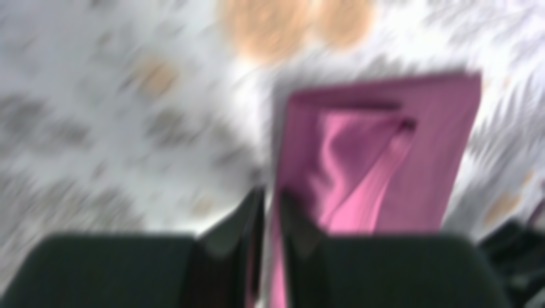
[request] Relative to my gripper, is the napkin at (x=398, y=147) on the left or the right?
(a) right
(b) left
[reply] a
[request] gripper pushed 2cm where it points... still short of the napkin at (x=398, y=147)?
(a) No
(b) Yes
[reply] b
